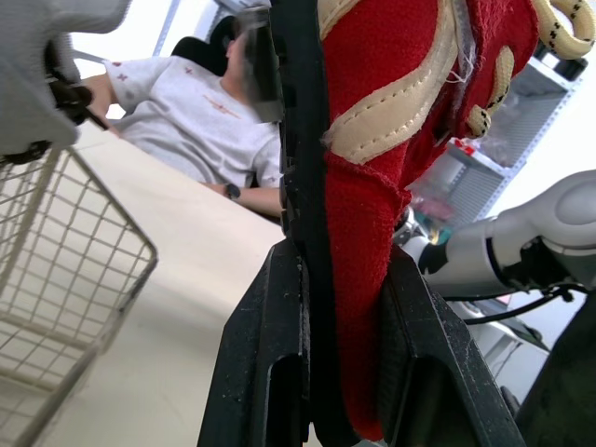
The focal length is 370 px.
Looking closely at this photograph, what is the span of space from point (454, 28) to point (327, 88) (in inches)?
1.17

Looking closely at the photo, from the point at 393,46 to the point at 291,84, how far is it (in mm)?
21

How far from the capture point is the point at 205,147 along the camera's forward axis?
3.352 feet

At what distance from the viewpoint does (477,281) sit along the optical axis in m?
0.315

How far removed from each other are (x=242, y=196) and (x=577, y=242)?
32.38 inches

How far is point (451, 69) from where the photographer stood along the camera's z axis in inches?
3.11

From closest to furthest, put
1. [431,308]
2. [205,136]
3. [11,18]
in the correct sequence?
[431,308] < [11,18] < [205,136]

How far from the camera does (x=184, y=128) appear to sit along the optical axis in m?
1.014

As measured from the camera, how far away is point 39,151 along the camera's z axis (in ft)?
0.418

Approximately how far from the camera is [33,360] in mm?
225

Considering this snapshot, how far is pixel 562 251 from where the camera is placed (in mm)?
256

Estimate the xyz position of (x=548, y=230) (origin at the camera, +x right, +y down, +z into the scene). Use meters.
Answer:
(0.179, 0.006, 0.263)

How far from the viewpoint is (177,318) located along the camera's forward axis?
1.073ft

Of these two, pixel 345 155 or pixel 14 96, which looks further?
pixel 14 96

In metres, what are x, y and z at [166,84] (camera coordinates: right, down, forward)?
(-0.392, -0.404, 1.062)

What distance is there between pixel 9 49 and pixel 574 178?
32.3 cm

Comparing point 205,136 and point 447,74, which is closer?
point 447,74

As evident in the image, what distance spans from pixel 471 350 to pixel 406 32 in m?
0.059

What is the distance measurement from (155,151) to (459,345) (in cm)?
103.3

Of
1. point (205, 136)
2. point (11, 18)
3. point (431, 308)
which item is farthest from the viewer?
point (205, 136)

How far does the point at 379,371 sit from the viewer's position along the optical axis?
0.234 ft

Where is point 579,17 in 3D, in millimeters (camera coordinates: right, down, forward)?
(77, -56, 100)

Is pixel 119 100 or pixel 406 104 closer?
pixel 406 104
